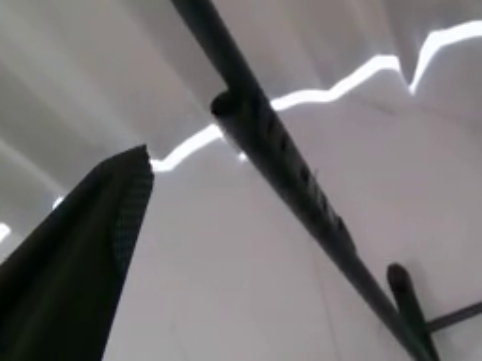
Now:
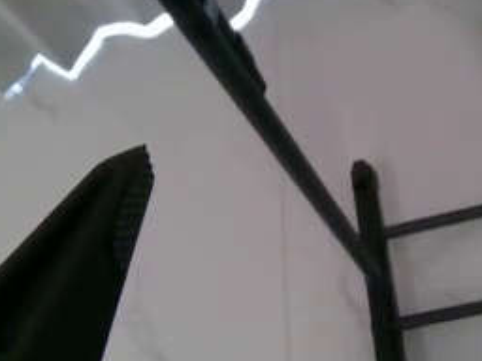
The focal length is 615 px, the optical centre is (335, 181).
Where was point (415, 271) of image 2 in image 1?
[461, 358]
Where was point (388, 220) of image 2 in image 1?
[428, 316]
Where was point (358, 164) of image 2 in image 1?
[392, 268]
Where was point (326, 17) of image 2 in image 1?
[332, 131]
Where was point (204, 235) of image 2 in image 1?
[259, 350]
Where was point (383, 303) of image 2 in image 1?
out of view
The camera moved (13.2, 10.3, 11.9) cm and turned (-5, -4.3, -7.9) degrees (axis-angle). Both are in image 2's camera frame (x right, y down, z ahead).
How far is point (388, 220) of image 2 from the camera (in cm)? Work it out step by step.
Match in image 1: (428, 316)
Lens distortion: small
With the camera's turn undone = (428, 316) rotated by (5, 4.3, 7.9) degrees = (458, 277)
Disparity in x = 458 - 388 = 70 px
Pixels from centre = 458 - 335 = 123 px
Depth = (focal length * move right - pixels from centre * move ahead) / disparity = (615 * 13.2 - 123 * 11.9) / 70 = (8118 - 1463.7) / 70 = 6654.3 / 70 = 95.1 cm
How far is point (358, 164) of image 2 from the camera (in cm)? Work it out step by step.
Match in image 1: (392, 268)
Lens distortion: small
With the camera's turn undone = (392, 268) rotated by (5, 4.3, 7.9) degrees = (429, 225)
Disparity in x = 429 - 358 = 71 px
Pixels from centre = 429 - 335 = 94 px
Depth = (focal length * move right - pixels from centre * move ahead) / disparity = (615 * 13.2 - 94 * 11.9) / 71 = (8118 - 1118.6) / 71 = 6999.4 / 71 = 98.6 cm
